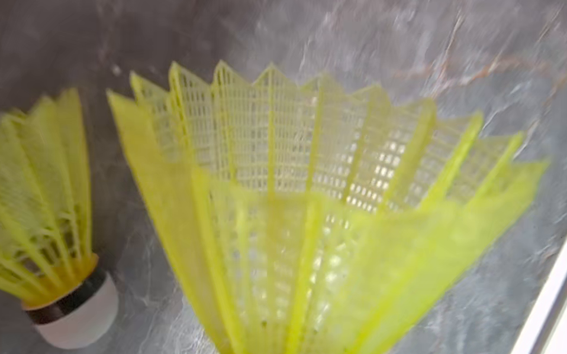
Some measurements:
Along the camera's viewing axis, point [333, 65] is 18.1 cm out.
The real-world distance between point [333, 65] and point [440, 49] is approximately 5.7 cm.
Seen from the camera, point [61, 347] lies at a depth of 14.1 cm.
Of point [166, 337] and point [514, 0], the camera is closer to point [166, 337].
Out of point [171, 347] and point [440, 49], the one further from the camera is point [440, 49].
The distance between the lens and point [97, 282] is 14.0 cm.
